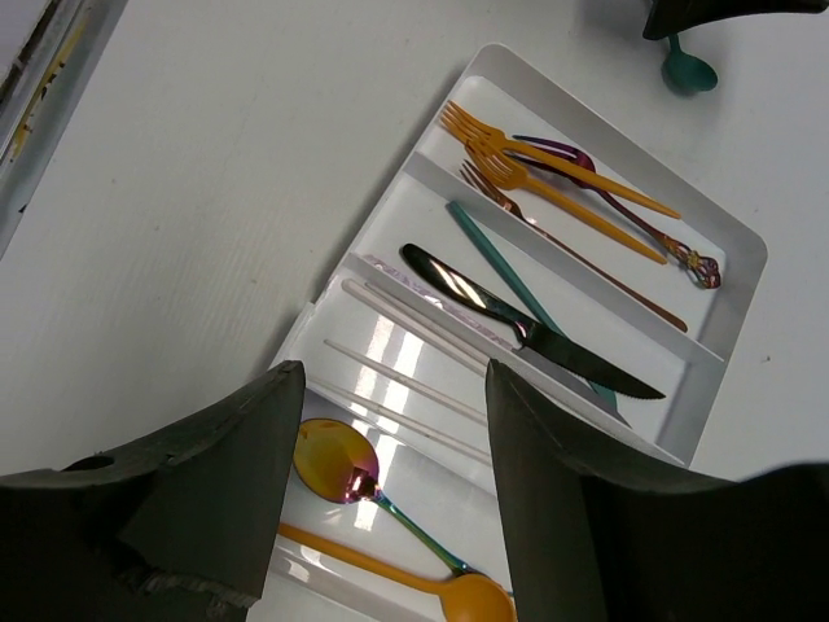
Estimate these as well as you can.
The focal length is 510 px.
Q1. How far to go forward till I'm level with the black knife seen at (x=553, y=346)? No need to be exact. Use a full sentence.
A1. Along the gripper's pointing direction, the black knife seen at (x=553, y=346) lies ahead of the fingertips by 127 mm.

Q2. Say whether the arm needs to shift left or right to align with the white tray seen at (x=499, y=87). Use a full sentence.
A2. With the gripper as reference, the white tray seen at (x=499, y=87) sits to the right.

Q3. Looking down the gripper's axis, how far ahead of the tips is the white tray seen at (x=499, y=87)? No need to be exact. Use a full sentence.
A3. The approach-axis offset between the TCP and the white tray seen at (x=499, y=87) is 291 mm.

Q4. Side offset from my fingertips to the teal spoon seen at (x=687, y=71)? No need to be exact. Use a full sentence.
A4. Taken left-right from the claw, the teal spoon seen at (x=687, y=71) is located 229 mm right.

